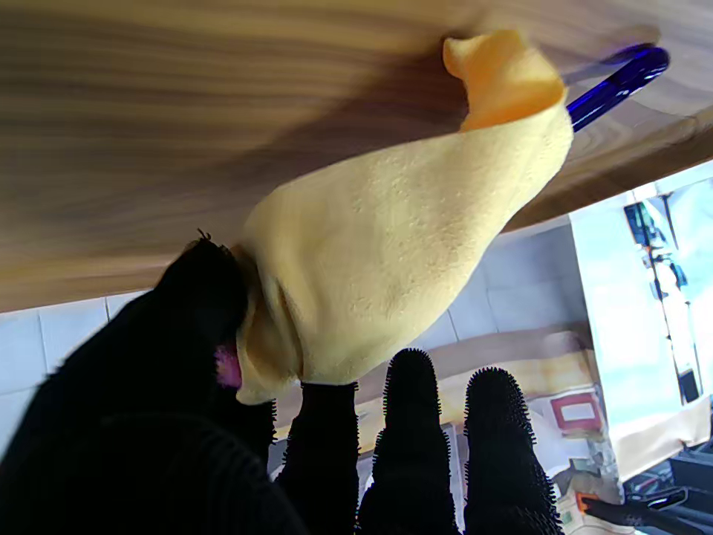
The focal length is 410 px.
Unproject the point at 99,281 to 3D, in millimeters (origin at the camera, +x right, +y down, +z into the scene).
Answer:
(-124, 7, 184)

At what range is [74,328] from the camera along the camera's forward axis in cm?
30.9

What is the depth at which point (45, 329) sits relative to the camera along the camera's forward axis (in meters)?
0.301

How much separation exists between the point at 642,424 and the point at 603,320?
124mm

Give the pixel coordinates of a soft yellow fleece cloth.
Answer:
(385, 261)

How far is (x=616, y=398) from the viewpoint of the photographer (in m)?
0.426

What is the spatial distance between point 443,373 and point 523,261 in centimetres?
18.6

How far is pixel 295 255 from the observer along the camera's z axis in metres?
0.092

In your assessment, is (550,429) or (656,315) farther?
(550,429)

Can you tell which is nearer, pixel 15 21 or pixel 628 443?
pixel 15 21

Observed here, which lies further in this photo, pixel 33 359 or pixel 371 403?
pixel 371 403

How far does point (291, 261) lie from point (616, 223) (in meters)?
0.421

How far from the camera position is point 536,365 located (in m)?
0.487

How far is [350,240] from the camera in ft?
0.300

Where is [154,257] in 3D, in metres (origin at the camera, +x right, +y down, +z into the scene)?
(-0.094, -0.005, 0.182)

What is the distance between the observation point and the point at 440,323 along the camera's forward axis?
1.530 ft

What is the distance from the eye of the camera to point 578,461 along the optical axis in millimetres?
459

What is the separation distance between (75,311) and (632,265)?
0.516 meters
